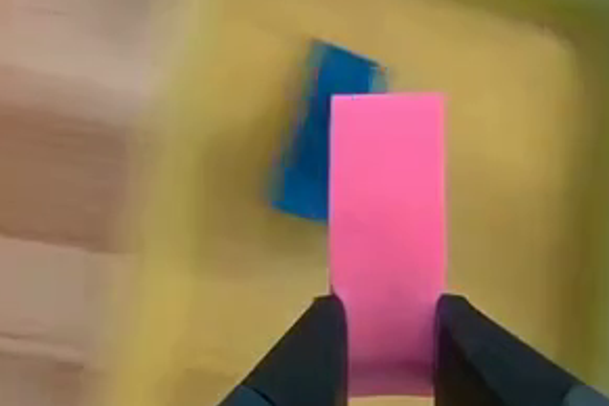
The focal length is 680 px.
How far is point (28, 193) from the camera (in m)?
0.180
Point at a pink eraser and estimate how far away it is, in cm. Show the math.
Location: (386, 185)
Edges: (387, 95), (387, 394)
Span in pixels = 394 - 95 = 299 px
Real span ≈ 4.4 cm
Depth = focal length × real span / span in pixels = 680 × 4.4 / 299 = 10.0 cm
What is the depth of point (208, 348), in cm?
18.7
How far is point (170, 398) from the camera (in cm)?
18.3
